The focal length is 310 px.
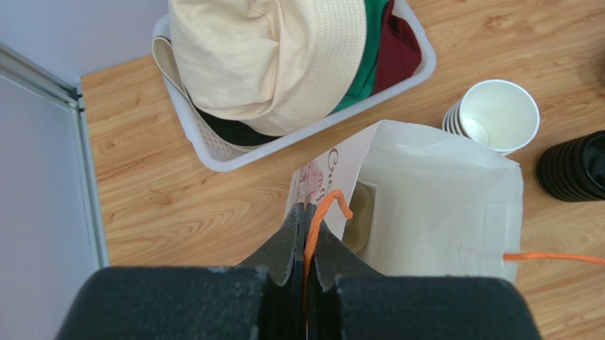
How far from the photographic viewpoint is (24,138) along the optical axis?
0.468m

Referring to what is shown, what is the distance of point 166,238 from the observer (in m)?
0.487

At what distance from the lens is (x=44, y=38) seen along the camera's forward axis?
0.467 metres

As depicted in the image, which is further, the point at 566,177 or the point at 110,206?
the point at 110,206

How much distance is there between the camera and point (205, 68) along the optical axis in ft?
1.109

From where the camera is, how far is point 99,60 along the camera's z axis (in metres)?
0.543

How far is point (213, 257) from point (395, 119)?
1.205 ft

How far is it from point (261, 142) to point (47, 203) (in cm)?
34.2

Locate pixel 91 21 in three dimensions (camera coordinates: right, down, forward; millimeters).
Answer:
(-330, -233, 466)

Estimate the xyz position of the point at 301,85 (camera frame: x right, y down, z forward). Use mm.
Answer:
(-6, -110, 386)

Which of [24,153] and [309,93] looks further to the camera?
[24,153]

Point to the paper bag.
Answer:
(433, 191)

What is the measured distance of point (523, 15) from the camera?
537 millimetres

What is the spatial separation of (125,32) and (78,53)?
0.303 ft

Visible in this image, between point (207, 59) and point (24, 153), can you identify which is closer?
point (207, 59)

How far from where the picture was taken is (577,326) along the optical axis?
1.395 feet

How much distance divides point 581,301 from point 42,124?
0.877m

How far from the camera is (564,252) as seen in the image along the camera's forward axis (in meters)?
0.447
